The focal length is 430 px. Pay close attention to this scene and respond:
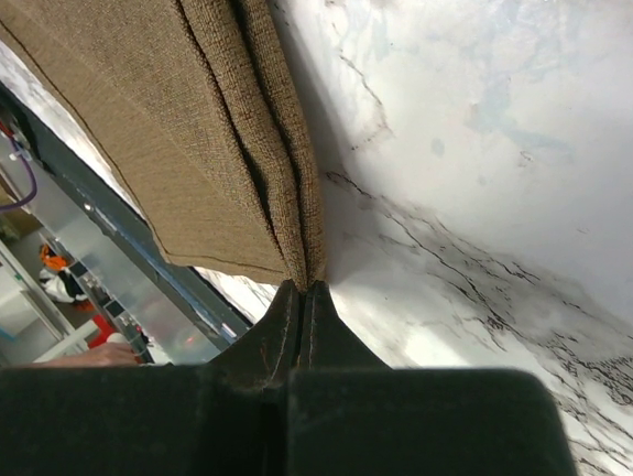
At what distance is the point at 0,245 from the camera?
2.159m

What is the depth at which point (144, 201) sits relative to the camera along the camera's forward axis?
27.1cm

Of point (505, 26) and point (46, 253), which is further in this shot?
point (46, 253)

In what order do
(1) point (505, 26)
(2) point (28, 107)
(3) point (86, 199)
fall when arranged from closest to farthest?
(1) point (505, 26), (2) point (28, 107), (3) point (86, 199)

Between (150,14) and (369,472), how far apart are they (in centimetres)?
15.0

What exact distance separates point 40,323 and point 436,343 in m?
2.358

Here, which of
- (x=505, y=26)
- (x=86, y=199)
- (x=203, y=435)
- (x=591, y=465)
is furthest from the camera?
(x=86, y=199)

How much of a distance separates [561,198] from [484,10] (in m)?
0.043

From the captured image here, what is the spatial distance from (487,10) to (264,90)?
65 mm

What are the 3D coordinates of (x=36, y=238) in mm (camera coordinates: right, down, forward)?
(-1528, 3, 2367)

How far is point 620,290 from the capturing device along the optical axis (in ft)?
0.320

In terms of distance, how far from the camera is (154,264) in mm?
419

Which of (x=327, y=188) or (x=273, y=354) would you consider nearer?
(x=273, y=354)

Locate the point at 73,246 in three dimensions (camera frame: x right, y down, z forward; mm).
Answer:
(-448, 15, 799)

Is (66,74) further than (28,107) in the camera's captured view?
No

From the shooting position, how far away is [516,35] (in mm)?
80

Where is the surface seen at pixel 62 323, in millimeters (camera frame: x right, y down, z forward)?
(-1183, 397, 2018)

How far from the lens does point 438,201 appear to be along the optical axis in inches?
4.71

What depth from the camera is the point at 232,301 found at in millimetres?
318

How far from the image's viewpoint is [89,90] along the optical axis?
0.771ft

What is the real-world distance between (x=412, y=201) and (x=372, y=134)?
0.023 m

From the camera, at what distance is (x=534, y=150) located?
0.300ft

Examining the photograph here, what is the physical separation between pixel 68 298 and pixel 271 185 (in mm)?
2296
